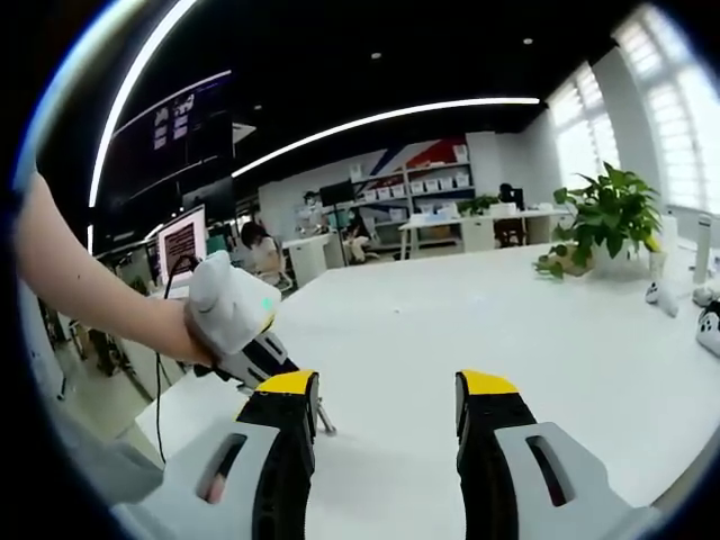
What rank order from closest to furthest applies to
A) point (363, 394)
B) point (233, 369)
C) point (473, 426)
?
point (473, 426), point (233, 369), point (363, 394)

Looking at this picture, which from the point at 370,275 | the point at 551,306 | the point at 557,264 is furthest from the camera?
the point at 370,275

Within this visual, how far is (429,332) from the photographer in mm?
503

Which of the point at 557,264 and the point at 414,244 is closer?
the point at 557,264

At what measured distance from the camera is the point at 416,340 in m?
0.483

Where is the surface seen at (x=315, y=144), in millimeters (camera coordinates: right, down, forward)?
(-1611, -3104, 5235)

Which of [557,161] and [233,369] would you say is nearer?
[233,369]

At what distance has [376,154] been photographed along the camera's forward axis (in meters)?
5.476

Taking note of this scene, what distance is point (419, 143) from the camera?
5.172m

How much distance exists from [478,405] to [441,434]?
0.761 ft

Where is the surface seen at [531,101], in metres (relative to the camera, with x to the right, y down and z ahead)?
(2.671, -2.941, 2.766)

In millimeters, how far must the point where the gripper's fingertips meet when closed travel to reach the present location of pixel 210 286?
141

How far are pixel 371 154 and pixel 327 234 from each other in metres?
2.587

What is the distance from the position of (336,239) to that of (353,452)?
4372 millimetres

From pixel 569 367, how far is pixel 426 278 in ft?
2.076

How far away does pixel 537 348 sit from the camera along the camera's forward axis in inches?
13.73

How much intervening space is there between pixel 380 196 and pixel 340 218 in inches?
70.59

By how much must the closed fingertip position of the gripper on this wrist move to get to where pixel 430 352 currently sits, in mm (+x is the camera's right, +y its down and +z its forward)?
(85, 105, 300)

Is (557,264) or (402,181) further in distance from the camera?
(402,181)

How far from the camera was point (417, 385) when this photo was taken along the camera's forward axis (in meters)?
0.348

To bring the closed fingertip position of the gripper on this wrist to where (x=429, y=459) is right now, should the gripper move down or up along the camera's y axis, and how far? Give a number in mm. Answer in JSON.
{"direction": "down", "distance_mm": 168}

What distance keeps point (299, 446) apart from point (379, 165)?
6062 mm

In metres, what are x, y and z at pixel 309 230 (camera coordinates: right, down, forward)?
(-1.508, -0.830, 4.941)

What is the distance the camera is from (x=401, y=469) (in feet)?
0.656

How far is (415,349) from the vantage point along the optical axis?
45.1cm

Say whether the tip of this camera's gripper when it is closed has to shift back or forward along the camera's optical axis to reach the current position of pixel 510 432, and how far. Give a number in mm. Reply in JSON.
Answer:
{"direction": "back", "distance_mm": 73}

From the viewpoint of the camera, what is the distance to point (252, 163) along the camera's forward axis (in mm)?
4210
